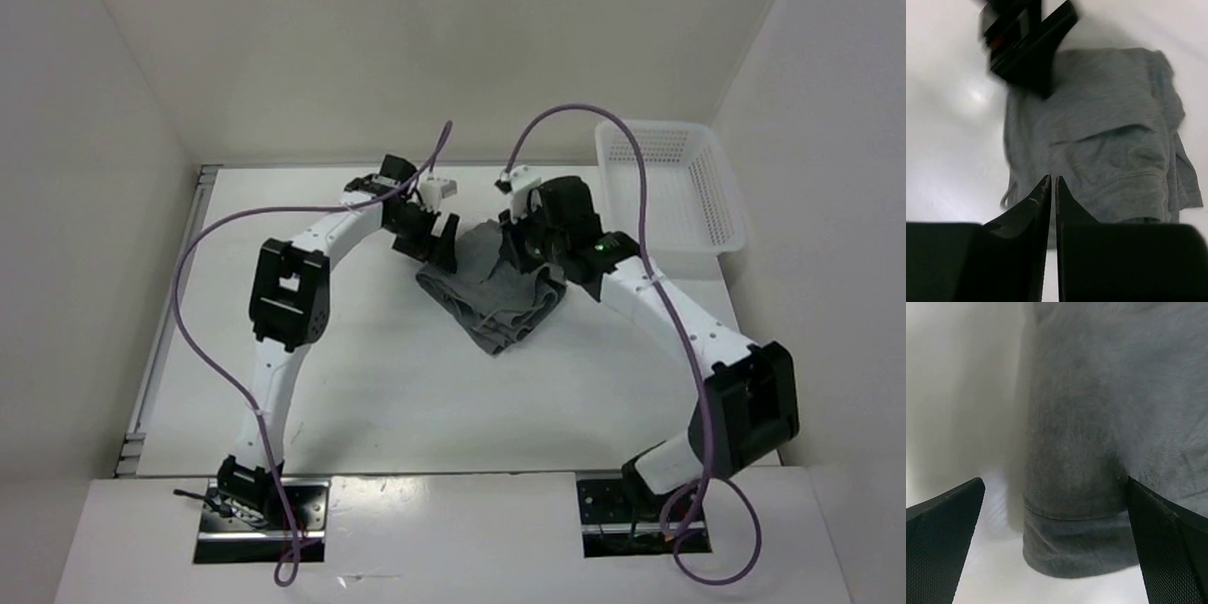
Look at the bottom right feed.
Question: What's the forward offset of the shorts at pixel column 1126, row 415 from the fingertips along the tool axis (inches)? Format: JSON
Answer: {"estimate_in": 1.1}

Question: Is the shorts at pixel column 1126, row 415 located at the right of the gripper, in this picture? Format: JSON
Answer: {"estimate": true}

